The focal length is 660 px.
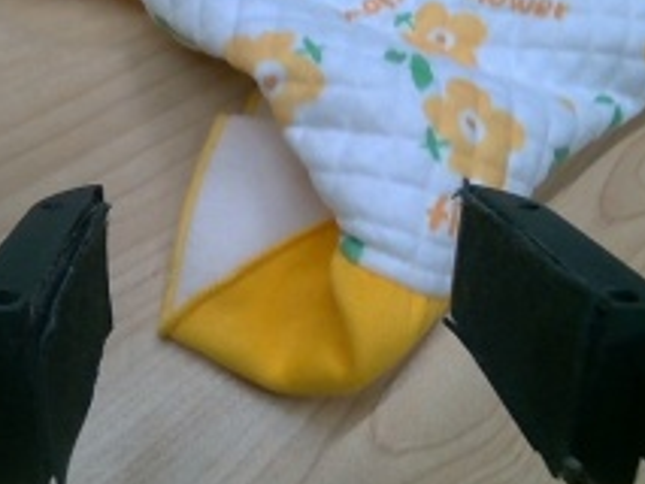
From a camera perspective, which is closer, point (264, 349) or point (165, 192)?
point (264, 349)

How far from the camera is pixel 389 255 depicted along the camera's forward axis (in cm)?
15.5

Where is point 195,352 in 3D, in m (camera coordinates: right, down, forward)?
(-0.032, 0.027, 0.162)

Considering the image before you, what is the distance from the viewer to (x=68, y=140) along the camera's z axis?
0.18 meters

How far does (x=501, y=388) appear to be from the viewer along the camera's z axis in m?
0.10

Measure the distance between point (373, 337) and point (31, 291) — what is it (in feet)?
0.31

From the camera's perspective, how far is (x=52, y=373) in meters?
0.07

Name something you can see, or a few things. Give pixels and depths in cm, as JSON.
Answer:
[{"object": "yellow cuff", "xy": [301, 325], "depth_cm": 16.1}]

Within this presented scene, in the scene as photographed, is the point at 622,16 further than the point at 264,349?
Yes

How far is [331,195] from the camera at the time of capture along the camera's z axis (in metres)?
0.16

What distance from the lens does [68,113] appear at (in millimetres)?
190

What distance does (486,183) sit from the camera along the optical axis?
16.8 cm

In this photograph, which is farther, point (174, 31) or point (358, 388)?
point (174, 31)

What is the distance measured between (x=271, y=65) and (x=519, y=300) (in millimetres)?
100

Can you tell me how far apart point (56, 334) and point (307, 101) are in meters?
0.10

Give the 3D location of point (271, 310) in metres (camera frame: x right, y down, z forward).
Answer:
(-0.013, 0.017, 0.164)

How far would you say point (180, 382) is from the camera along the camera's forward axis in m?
0.16

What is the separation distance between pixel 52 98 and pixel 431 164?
115 mm
